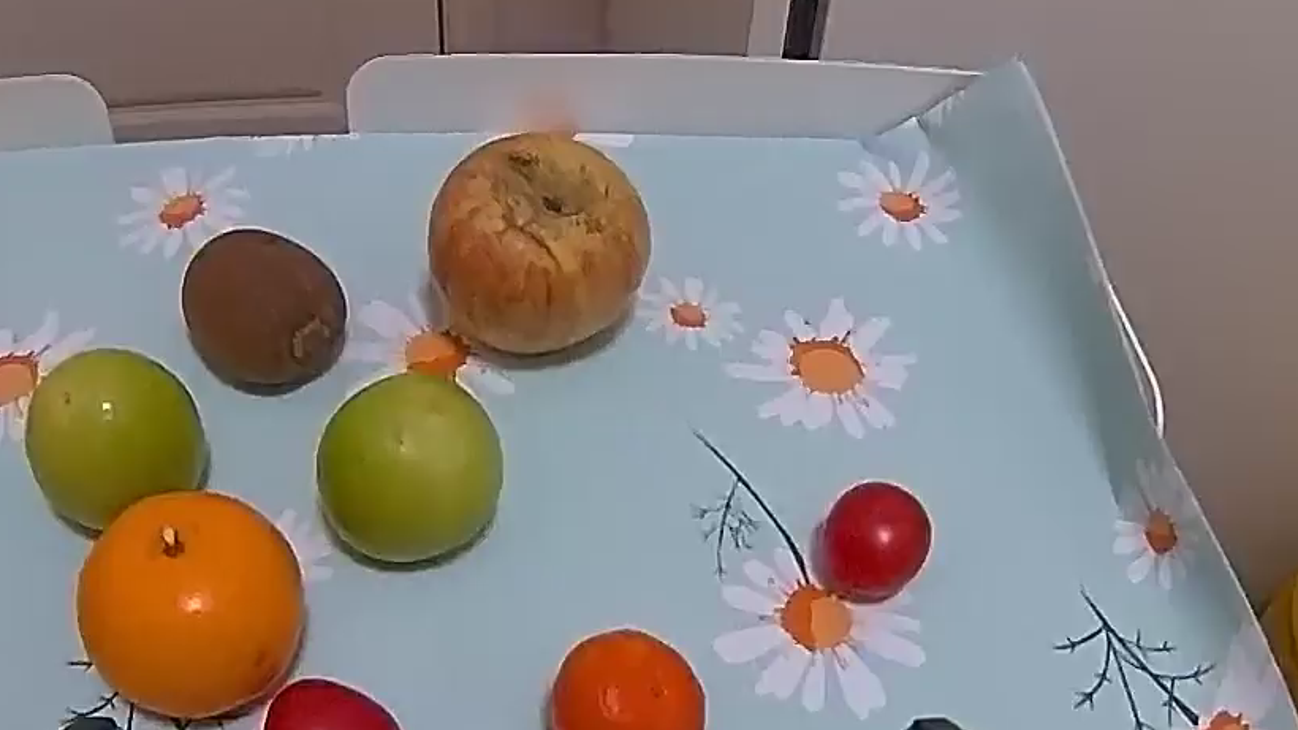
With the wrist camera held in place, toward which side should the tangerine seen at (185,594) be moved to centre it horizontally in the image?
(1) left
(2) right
2
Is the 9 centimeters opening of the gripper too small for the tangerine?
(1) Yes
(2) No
2
